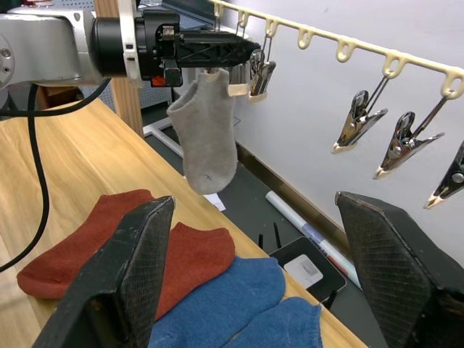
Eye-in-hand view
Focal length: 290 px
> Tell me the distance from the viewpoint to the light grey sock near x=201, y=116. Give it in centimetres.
32.5
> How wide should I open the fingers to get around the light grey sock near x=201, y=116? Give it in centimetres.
6.5
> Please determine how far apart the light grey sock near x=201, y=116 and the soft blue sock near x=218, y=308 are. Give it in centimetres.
20.9
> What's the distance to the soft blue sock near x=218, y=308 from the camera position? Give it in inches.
11.6
